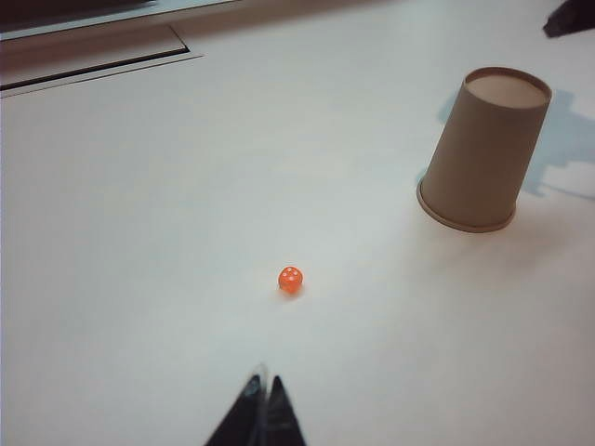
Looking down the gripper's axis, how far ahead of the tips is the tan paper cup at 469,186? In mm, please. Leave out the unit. 195
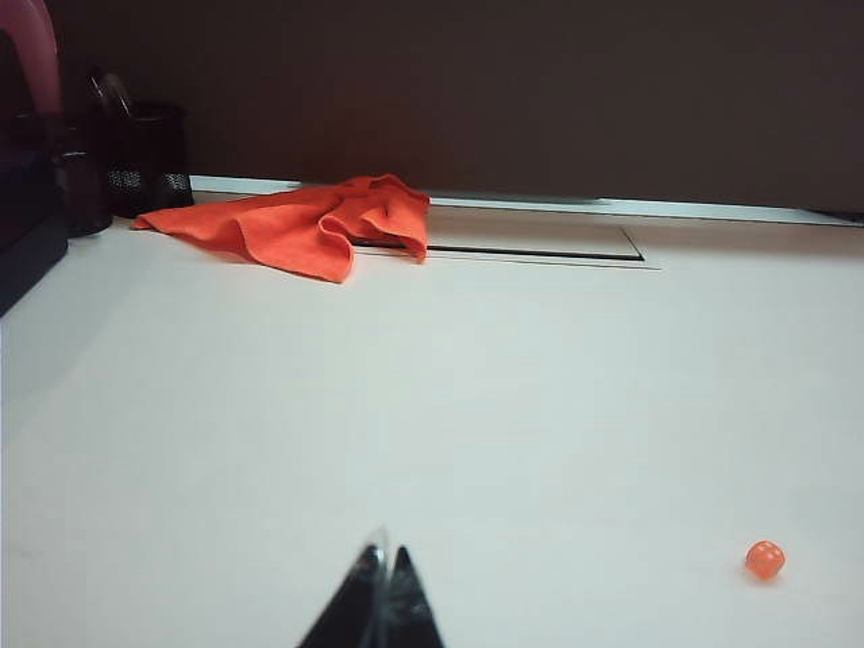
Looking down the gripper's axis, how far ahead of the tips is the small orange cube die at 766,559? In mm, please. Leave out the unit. 126
